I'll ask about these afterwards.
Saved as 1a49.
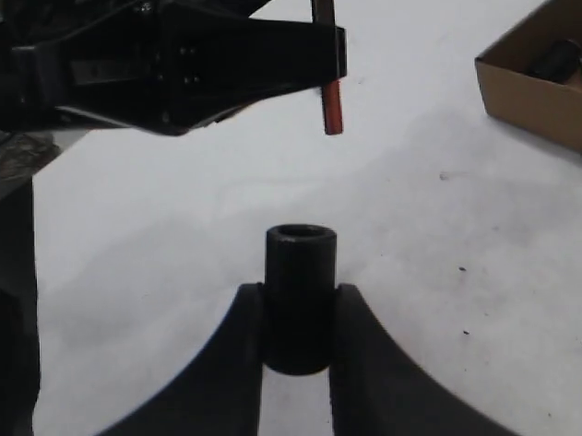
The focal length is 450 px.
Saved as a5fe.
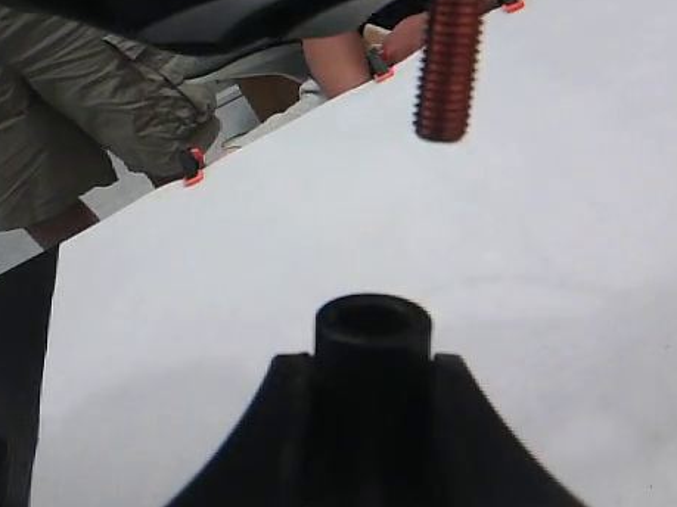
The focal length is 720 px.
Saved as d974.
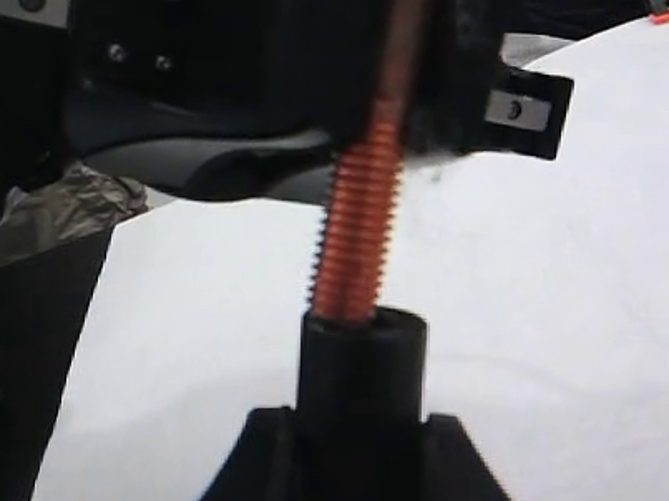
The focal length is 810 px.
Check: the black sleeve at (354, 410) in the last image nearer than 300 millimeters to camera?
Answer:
Yes.
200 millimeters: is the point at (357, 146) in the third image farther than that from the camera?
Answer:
No.
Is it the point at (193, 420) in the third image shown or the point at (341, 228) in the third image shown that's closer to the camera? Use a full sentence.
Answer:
In the depth comparison of the point at (193, 420) in the third image shown and the point at (341, 228) in the third image shown, the closer one is the point at (341, 228) in the third image shown.
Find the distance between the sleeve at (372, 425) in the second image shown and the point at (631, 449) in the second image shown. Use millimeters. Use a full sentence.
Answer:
The distance of the sleeve at (372, 425) in the second image shown from the point at (631, 449) in the second image shown is about 216 millimeters.
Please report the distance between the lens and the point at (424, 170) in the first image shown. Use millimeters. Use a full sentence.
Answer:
The depth of the point at (424, 170) in the first image shown is 334 millimeters.
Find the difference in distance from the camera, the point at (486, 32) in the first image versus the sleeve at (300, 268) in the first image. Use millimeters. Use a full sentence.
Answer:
Along the optical axis, the point at (486, 32) in the first image lies beyond the sleeve at (300, 268) in the first image by 293 millimeters.
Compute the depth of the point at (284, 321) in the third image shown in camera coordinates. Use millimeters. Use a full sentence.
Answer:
The z-distance from the camera to the point at (284, 321) in the third image shown is 460 millimeters.
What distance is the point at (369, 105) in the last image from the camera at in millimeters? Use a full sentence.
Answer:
The distance between the lens and the point at (369, 105) in the last image is 105 millimeters.
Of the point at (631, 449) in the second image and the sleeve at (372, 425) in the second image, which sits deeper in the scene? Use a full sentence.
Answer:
Seen from the camera, of the point at (631, 449) in the second image and the sleeve at (372, 425) in the second image the further one is the point at (631, 449) in the second image.
